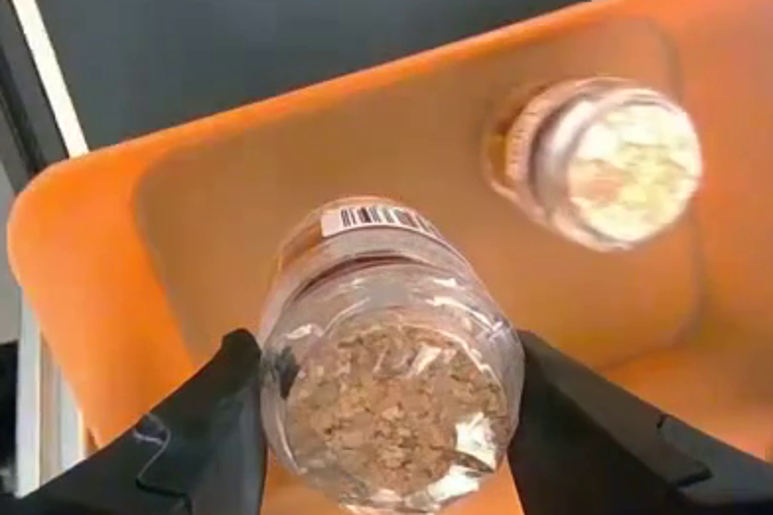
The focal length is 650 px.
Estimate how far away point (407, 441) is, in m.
0.087
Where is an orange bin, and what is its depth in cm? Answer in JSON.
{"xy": [730, 320], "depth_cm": 19.9}
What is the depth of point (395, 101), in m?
0.189
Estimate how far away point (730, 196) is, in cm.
18.8
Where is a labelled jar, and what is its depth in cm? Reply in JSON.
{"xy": [389, 340], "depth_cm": 8.4}
